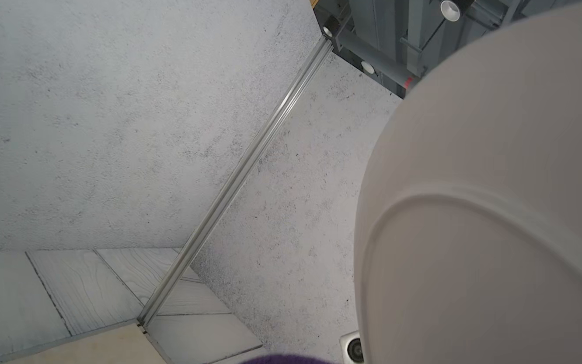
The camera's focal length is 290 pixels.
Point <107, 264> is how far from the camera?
67.6 cm
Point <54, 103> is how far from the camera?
44.0 cm
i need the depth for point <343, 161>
75.7 cm
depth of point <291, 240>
78.4 cm
